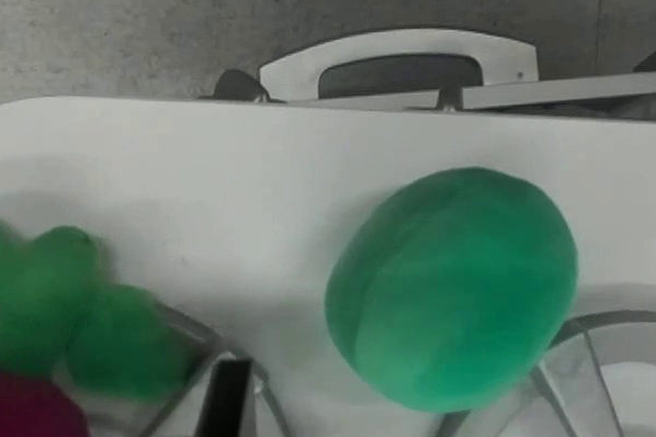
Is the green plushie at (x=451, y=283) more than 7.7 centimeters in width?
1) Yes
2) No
2
